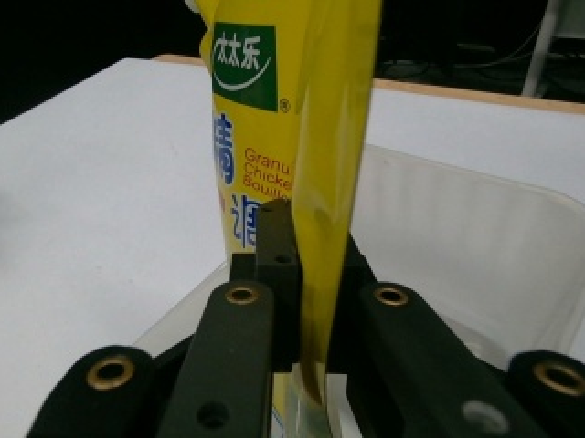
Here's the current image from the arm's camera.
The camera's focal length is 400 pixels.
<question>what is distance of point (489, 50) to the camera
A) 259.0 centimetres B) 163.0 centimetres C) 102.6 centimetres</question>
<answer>B</answer>
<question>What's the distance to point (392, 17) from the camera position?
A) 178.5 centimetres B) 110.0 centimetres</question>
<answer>A</answer>
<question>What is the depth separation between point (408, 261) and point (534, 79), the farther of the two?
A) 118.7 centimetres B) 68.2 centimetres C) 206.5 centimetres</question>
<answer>A</answer>
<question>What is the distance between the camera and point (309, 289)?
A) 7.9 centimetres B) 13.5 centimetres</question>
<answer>A</answer>
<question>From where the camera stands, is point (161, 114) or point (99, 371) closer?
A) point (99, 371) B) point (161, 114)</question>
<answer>A</answer>
